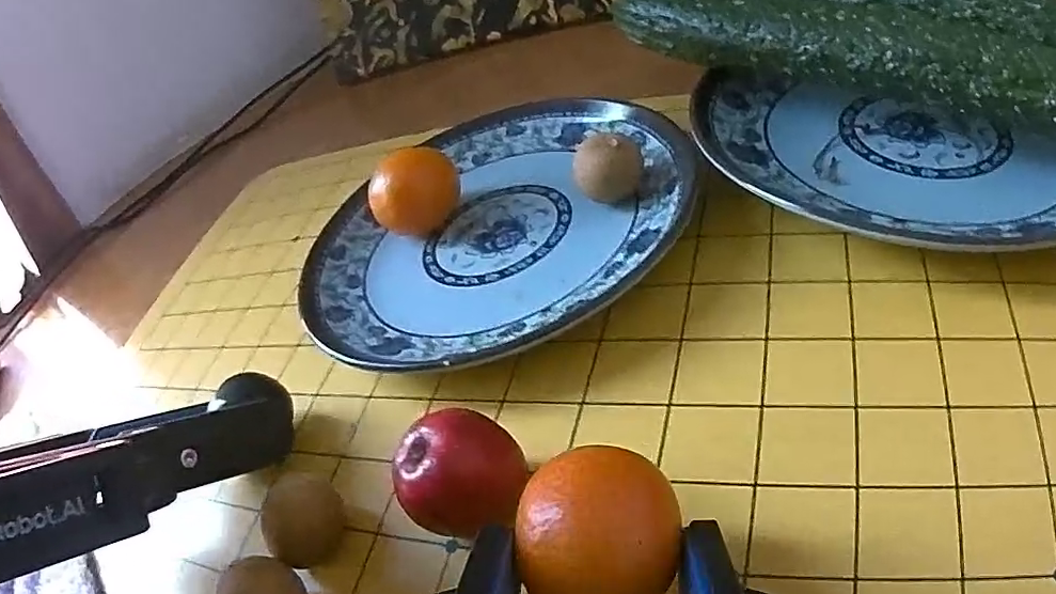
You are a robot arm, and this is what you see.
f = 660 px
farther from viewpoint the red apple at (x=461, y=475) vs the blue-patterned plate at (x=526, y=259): The blue-patterned plate
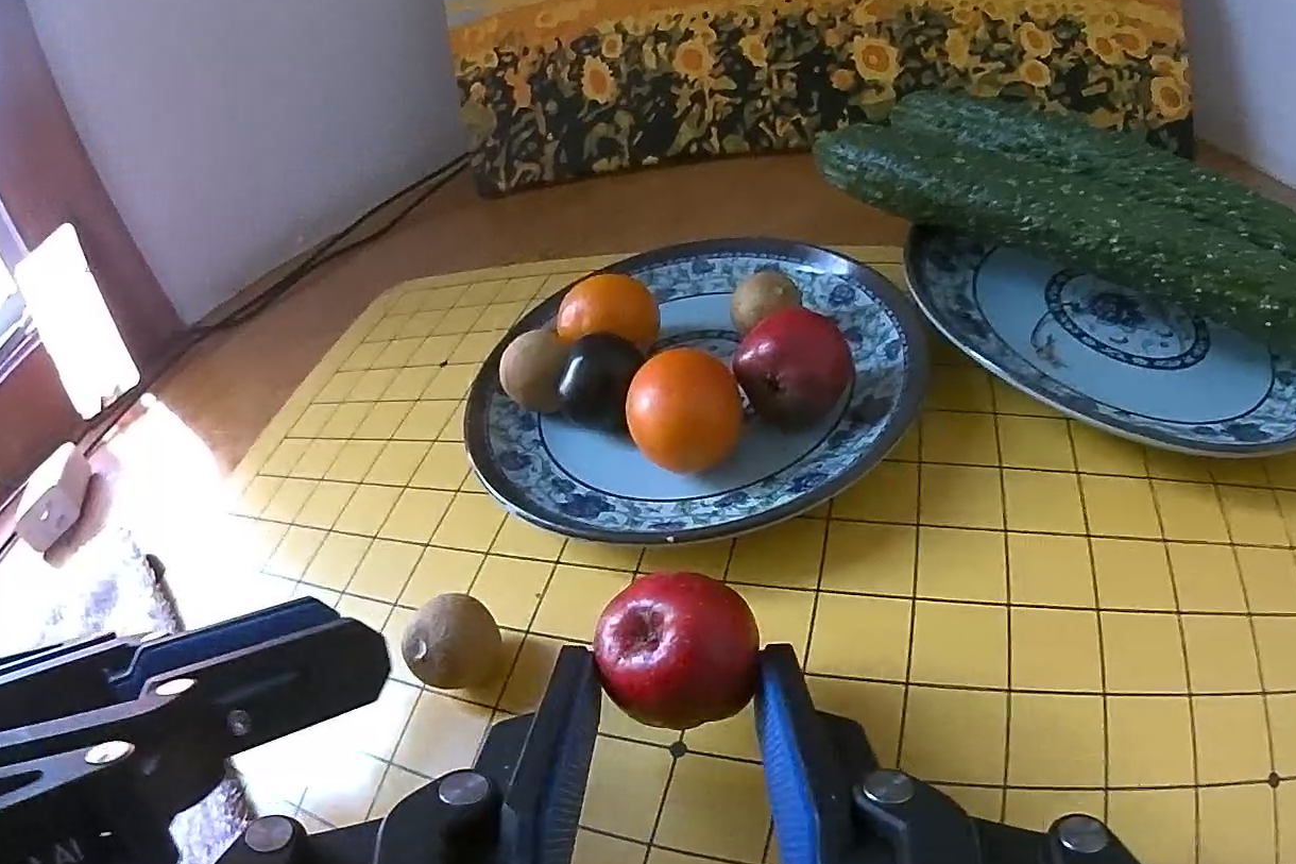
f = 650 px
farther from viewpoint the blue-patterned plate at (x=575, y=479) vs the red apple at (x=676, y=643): The blue-patterned plate
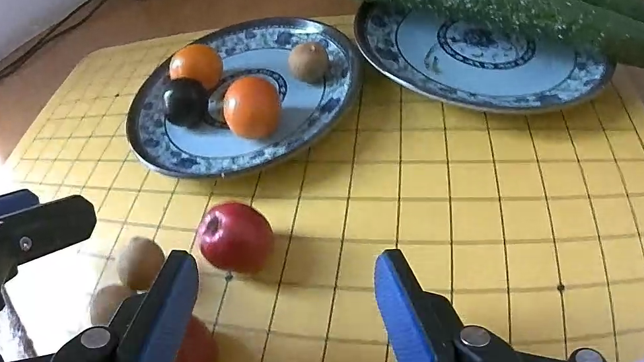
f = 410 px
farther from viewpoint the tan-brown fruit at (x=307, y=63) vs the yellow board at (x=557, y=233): The tan-brown fruit
